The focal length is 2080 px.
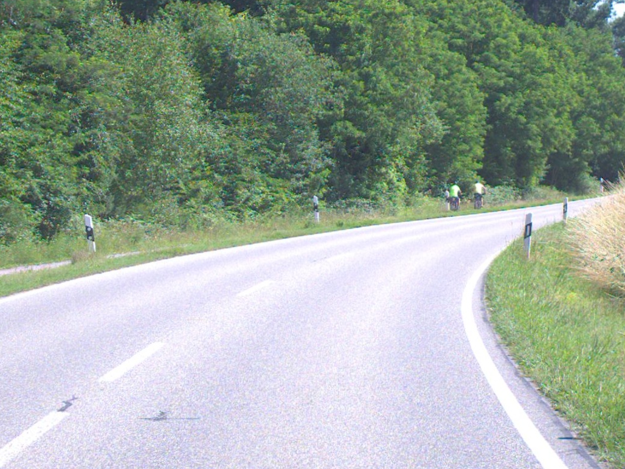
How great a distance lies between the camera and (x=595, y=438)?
1265cm

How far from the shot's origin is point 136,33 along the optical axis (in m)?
71.3

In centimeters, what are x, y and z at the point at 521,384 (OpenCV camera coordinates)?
(161, 114, 1598)

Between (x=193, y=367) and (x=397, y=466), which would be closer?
(x=397, y=466)

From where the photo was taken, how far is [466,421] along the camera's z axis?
44.6ft

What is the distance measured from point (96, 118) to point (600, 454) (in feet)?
179

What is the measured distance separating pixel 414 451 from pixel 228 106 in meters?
60.9

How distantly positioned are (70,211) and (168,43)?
1338 cm

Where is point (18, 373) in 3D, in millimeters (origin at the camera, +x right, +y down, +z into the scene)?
(-2362, 1111, 16735)

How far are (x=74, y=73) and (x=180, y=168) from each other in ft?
28.9

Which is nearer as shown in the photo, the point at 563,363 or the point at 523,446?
the point at 523,446

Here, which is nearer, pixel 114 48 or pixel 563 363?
pixel 563 363

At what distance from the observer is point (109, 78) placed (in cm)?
6573

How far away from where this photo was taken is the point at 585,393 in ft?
48.2

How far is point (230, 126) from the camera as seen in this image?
73351mm

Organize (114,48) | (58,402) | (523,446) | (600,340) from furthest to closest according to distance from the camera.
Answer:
(114,48) → (600,340) → (58,402) → (523,446)

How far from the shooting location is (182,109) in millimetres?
70714

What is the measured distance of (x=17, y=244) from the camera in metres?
55.4

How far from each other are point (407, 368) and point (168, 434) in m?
4.90

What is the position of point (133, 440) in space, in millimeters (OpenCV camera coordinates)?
(-1068, 1224, 12458)

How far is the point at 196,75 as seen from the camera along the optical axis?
70946mm

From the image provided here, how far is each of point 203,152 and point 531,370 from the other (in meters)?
56.1

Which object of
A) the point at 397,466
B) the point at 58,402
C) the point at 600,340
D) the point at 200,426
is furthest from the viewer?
the point at 600,340
